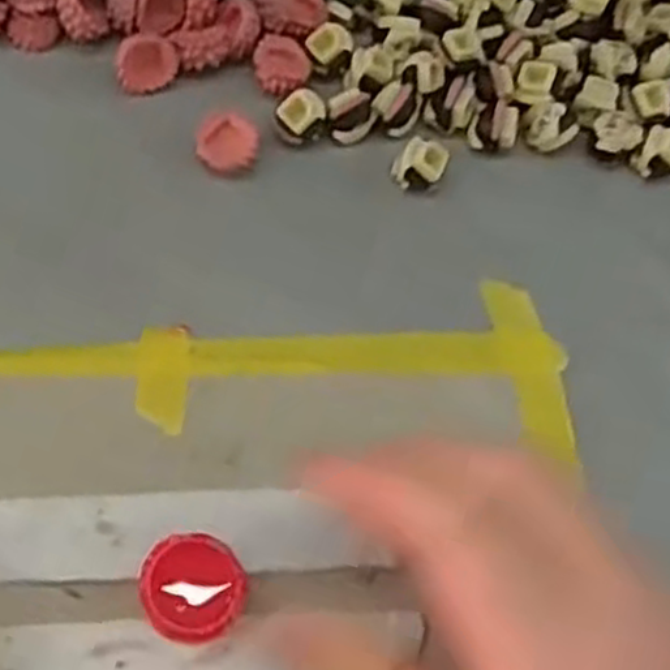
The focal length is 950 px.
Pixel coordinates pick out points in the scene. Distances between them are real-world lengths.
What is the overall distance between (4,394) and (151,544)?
64mm

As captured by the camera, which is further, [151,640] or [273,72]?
[273,72]

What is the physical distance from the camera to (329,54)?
0.333 meters

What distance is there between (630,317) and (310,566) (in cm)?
13.5

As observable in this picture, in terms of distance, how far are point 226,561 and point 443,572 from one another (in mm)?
74

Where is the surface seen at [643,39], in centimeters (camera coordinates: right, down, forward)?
(10.4, -10.1, 35.5)

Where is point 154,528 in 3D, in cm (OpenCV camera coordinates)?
(-5.1, 5.4, 26.0)

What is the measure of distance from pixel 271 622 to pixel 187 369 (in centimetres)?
7.9

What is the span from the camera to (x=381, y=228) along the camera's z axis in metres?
0.323

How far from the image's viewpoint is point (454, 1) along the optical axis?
34.9 centimetres

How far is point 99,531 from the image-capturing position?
0.256 meters

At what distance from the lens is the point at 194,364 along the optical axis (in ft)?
0.940

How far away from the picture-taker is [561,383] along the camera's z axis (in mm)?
305

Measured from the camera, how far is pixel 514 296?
317mm

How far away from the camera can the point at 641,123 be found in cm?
34.0

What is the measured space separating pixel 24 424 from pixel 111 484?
32 mm

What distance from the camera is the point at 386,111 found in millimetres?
326

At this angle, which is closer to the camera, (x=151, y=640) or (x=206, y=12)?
(x=151, y=640)

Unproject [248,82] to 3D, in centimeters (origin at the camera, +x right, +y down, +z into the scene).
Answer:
(-3.1, -8.7, 33.3)

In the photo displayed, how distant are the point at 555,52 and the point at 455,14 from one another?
0.037m
